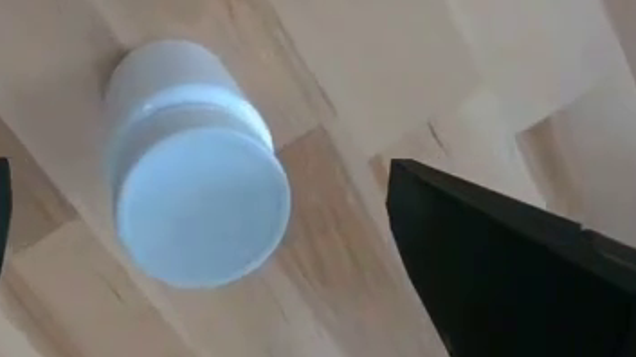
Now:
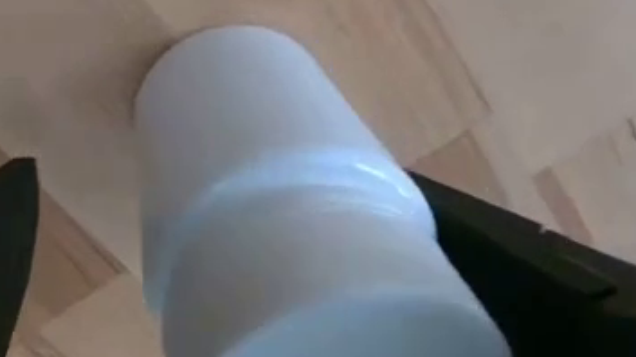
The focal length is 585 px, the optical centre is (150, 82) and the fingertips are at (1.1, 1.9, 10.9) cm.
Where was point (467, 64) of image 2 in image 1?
[316, 76]
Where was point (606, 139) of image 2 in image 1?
[414, 135]
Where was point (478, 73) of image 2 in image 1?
[324, 84]
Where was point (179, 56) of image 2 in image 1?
[128, 56]
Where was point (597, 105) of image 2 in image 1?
[405, 109]
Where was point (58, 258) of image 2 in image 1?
[30, 206]
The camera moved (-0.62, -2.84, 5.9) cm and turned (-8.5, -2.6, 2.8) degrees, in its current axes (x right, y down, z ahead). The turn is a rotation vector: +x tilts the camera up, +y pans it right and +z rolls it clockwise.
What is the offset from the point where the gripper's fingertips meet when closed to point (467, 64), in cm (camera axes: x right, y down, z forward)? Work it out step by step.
Match in image 1: (316, 76)
Lens distortion: small
Without the rotation = (316, 76) rotated by (8.5, 2.6, -2.8) degrees = (345, -21)
Parallax in x = 345 - 467 = -122 px
Pixels from centre = 345 - 150 = 195 px
Depth = (focal length * move right - pixels from centre * move ahead) / parallax = (585 * (-0.62) - 195 * 5.9) / (-122) = (-362.7 - 1150.5) / (-122) = -1513.2 / (-122) = 12.4 cm
Right of the camera = (x - centre x) * depth / focal length = (467 - 150) * 12.4 / 585 = 6.7 cm
Down from the camera = (y - centre y) * depth / focal length = (64 - 82) * 12.4 / 585 = -0.4 cm
Offset = (right, down, depth) - fingertips = (6.7, -0.4, 12.4) - (1.1, 1.9, 10.9) = (5.6, -2.3, 1.5) cm
Would closing now pinch that exact spot? no
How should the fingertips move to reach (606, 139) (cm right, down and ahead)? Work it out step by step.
Match in image 1: (414, 135)
Lens distortion: small
Without the rotation = (414, 135) rotated by (8.5, 2.6, -2.8) degrees = (447, 34)
Parallax in x = 447 - 606 = -159 px
Pixels from centre = 447 - 150 = 297 px
Depth = (focal length * move right - pixels from centre * move ahead) / parallax = (585 * (-0.62) - 297 * 5.9) / (-159) = (-362.7 - 1752.3) / (-159) = -2115 / (-159) = 13.3 cm
Right of the camera = (x - centre x) * depth / focal length = (606 - 150) * 13.3 / 585 = 10.4 cm
Down from the camera = (y - centre y) * depth / focal length = (139 - 82) * 13.3 / 585 = 1.3 cm
Offset = (right, down, depth) - fingertips = (10.4, 1.3, 13.3) - (1.1, 1.9, 10.9) = (9.3, -0.6, 2.4) cm
Would closing now pinch that exact spot? no
